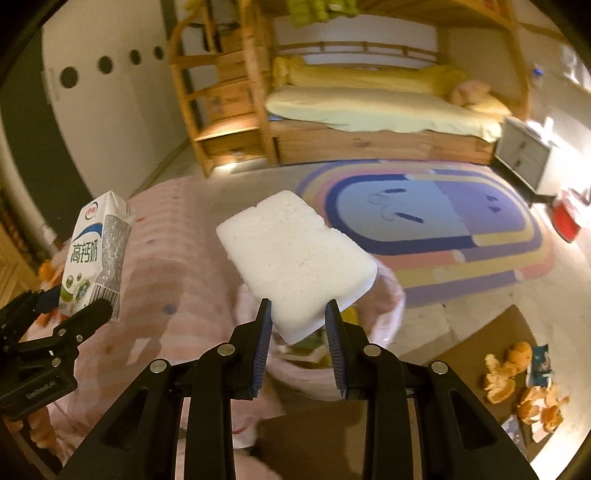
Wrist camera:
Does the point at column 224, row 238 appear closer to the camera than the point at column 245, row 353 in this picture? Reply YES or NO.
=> NO
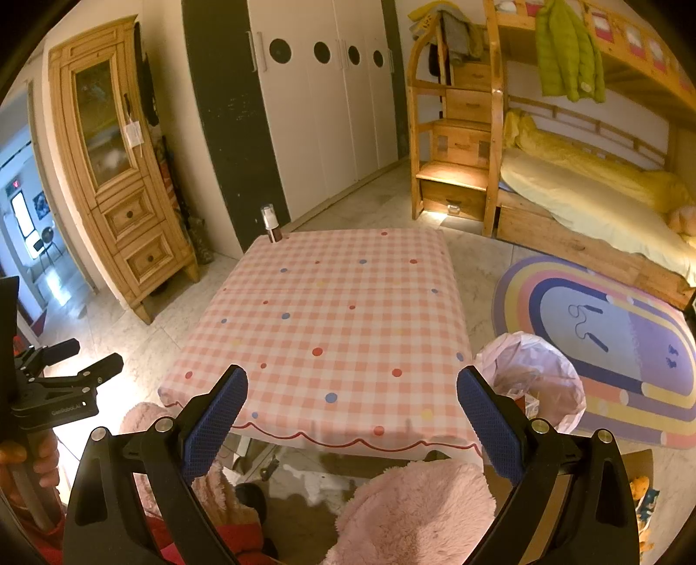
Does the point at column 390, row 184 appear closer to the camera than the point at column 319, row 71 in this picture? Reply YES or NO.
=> NO
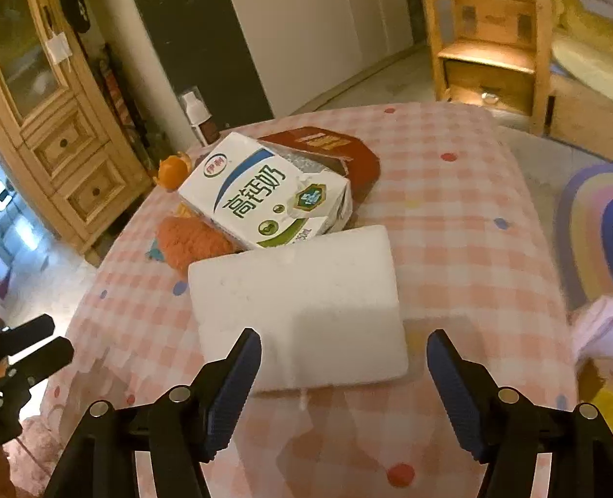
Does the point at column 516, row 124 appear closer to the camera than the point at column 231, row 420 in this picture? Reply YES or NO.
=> NO
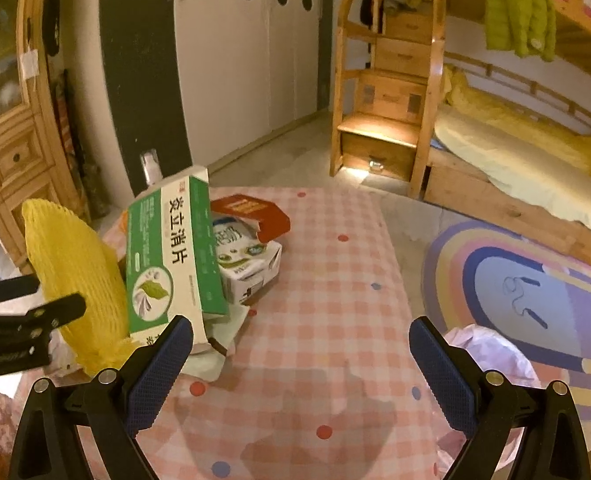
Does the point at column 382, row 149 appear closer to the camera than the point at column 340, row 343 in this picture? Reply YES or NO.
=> NO
